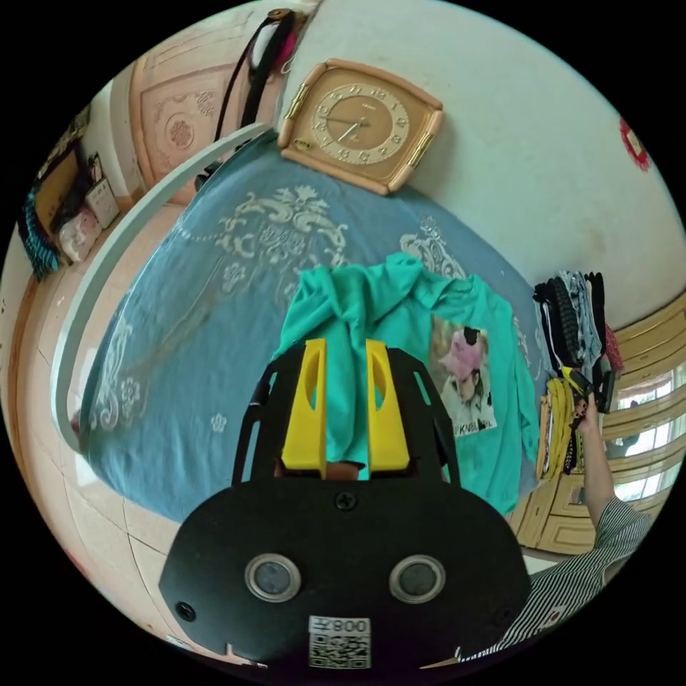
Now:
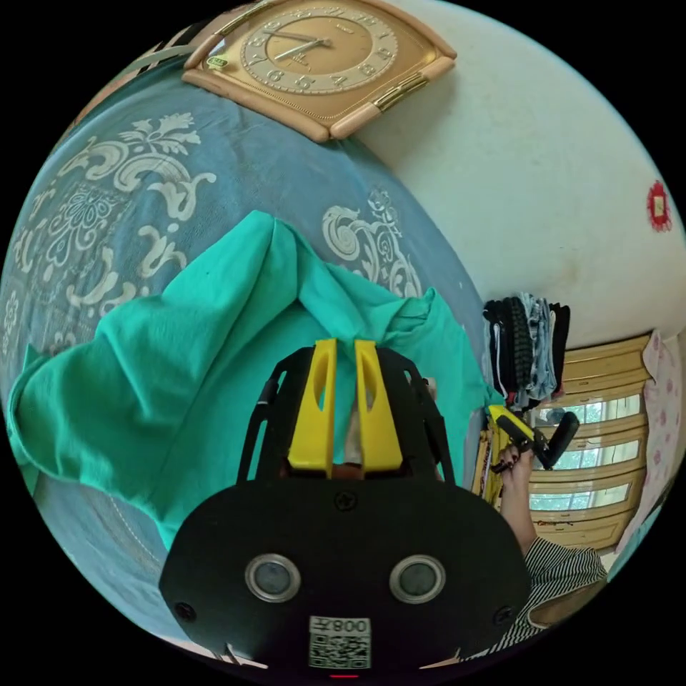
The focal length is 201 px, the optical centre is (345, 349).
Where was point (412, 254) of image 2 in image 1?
[455, 254]
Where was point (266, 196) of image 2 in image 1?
[372, 234]
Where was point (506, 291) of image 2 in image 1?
[549, 272]
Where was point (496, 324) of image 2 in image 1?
[544, 302]
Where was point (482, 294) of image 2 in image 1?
[529, 279]
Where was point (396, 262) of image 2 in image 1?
[445, 260]
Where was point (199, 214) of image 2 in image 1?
[348, 244]
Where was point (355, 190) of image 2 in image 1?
[412, 222]
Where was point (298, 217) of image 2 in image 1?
[389, 242]
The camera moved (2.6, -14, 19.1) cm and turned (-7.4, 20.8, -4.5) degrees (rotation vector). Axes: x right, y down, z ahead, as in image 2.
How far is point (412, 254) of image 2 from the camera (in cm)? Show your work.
Same point in image 1: (455, 254)
Lens distortion: too large to triangulate
Estimated depth ≈ 33.5 cm
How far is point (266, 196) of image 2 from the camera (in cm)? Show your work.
Same point in image 1: (372, 234)
Lens distortion: too large to triangulate
Estimated depth ≈ 16.4 cm
